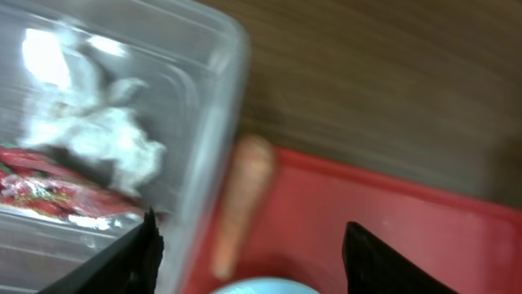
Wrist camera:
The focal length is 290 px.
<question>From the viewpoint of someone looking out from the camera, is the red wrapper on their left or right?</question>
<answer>left</answer>
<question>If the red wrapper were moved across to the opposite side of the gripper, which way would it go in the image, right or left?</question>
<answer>right</answer>
